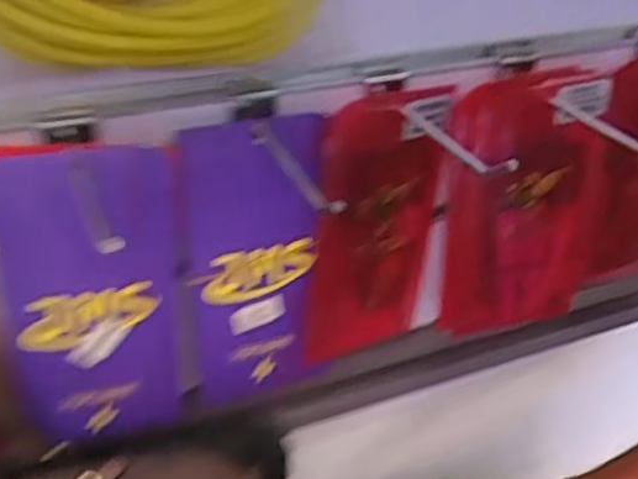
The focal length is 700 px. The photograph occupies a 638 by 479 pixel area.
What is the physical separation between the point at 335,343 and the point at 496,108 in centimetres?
16.7

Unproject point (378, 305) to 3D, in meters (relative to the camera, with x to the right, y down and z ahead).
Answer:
(0.036, 0.040, 0.424)

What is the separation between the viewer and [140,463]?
0.333 metres

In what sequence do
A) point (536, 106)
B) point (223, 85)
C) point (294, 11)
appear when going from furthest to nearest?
1. point (536, 106)
2. point (223, 85)
3. point (294, 11)

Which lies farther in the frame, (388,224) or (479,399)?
(479,399)

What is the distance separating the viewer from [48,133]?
1.001 feet

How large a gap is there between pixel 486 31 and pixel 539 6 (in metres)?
0.060

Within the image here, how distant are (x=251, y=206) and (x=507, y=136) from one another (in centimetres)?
15.3

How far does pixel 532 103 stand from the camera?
1.277ft

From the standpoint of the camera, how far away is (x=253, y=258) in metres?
0.372

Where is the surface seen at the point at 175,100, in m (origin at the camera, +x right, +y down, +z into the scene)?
(-0.065, -0.063, 0.317)

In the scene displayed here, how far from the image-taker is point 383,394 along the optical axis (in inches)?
20.28

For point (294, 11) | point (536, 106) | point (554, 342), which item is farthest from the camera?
point (554, 342)

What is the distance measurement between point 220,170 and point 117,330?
0.313ft

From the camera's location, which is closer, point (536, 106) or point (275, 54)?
point (275, 54)

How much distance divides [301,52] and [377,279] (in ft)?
0.489

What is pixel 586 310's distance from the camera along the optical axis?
1.852 ft

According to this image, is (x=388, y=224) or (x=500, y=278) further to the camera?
(x=500, y=278)

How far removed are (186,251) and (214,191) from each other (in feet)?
0.145

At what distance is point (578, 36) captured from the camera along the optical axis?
423 mm

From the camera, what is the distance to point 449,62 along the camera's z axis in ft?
1.259

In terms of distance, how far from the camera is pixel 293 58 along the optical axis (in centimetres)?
31.9

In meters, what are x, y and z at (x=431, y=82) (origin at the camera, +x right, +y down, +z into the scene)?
(0.060, -0.084, 0.374)
